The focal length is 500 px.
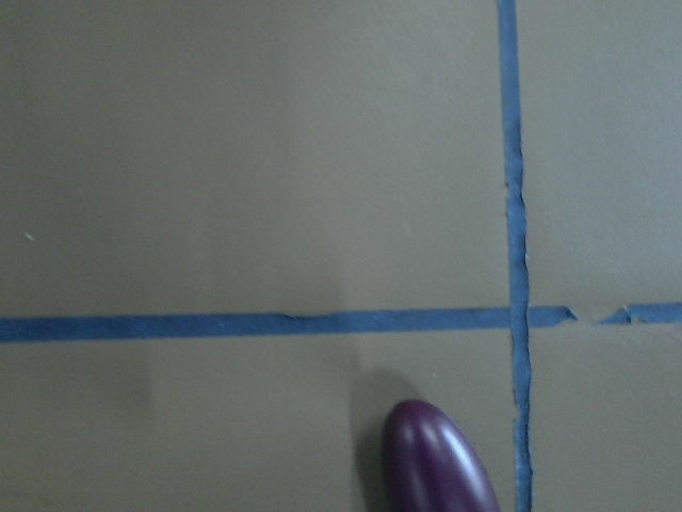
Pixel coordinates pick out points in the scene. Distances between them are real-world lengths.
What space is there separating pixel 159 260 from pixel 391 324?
0.10 metres

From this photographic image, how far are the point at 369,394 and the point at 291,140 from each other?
11.2 cm

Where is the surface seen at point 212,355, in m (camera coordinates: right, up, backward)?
(-0.052, -0.039, -0.200)

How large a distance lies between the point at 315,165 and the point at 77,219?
98 millimetres

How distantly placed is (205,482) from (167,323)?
2.54 inches

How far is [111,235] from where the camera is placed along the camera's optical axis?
0.20 m

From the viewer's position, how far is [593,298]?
0.736 feet

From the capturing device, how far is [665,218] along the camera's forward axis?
0.763 feet

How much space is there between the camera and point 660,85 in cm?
23.7

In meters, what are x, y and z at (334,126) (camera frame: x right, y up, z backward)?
(-0.003, 0.057, -0.214)

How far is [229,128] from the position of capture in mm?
208

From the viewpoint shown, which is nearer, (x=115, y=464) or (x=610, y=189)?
(x=115, y=464)

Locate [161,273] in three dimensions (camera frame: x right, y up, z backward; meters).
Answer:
(-0.072, -0.006, -0.200)

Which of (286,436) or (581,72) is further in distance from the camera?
(581,72)

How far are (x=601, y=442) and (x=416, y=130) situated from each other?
0.528 feet

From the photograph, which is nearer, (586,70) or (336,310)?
(336,310)

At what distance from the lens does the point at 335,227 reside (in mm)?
210

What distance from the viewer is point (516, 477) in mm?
214

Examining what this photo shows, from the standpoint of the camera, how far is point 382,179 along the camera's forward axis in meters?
0.21

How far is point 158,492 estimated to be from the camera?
19.3cm

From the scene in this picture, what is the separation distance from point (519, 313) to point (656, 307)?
6.8 centimetres
